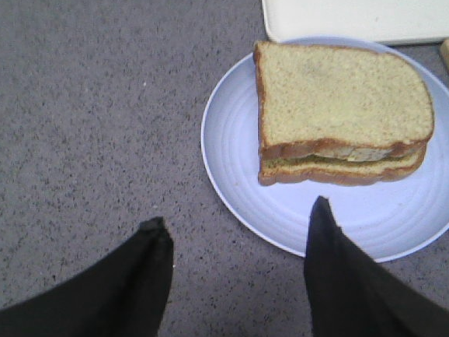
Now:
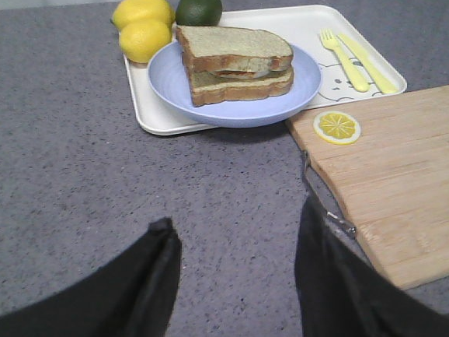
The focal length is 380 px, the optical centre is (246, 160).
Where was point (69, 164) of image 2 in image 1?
[194, 70]
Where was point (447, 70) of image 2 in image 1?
out of view
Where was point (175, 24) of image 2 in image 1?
out of view
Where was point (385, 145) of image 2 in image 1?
out of view
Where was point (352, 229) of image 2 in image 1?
out of view
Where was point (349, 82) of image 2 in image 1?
out of view
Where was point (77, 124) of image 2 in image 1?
[203, 26]
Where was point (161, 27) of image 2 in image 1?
out of view
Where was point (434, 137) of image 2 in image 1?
out of view
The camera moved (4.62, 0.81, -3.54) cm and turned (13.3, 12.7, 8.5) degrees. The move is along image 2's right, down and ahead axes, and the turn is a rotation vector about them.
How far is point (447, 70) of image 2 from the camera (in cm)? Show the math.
Same point in image 1: out of view, so can't triangulate
Depth by eye ≈ 59.6 cm
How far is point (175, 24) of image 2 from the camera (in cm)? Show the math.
Same point in image 1: out of view, so can't triangulate
Depth by eye ≈ 60.4 cm
